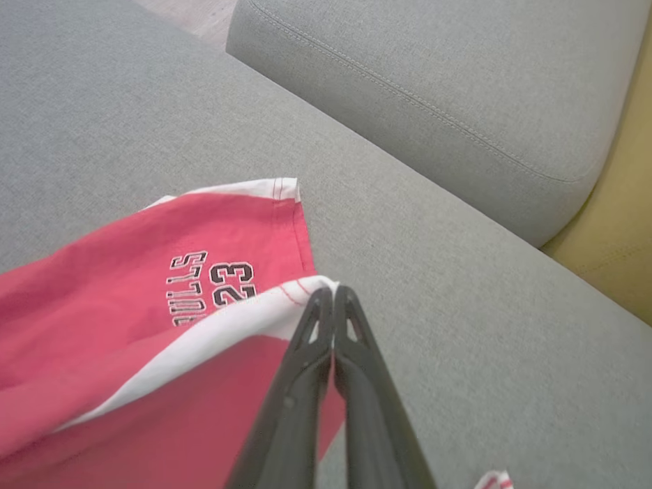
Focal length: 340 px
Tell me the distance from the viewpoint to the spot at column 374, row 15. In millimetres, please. 459 mm
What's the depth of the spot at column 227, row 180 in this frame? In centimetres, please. 30.3 cm
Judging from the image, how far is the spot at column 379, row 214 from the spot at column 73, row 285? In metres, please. 0.245 m
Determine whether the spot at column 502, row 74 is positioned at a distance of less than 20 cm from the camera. No
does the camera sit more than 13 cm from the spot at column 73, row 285 Yes
